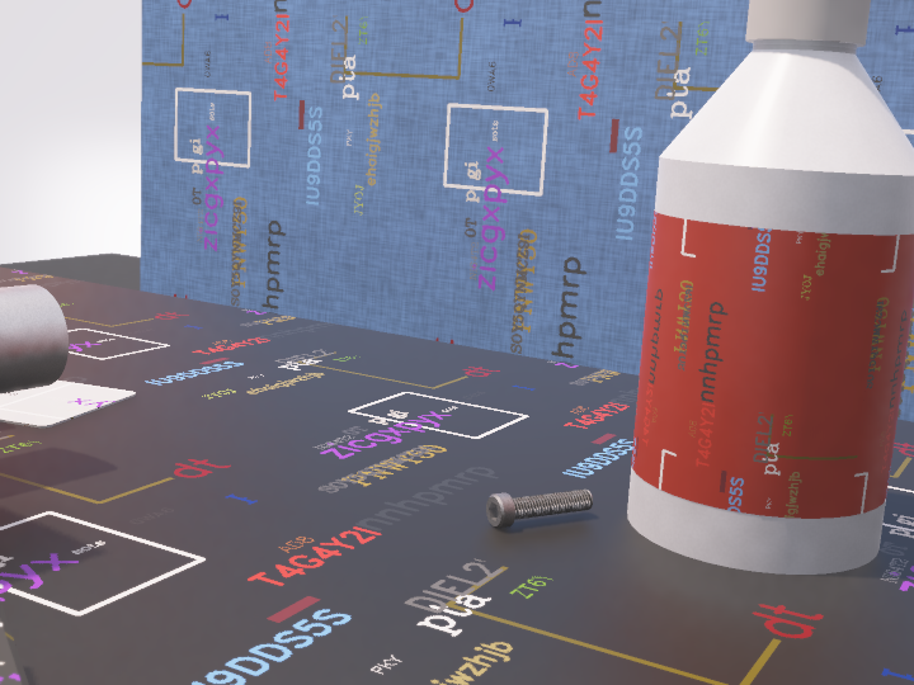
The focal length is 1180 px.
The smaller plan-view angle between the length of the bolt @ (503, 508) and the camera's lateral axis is 28 degrees.
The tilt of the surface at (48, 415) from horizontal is 0 degrees.
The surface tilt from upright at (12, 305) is 53 degrees.
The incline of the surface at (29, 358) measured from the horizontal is 80 degrees.
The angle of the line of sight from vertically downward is 79 degrees.
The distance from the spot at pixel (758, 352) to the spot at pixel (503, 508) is 7.9 cm.
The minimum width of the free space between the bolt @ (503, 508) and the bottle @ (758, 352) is 1.0 cm.
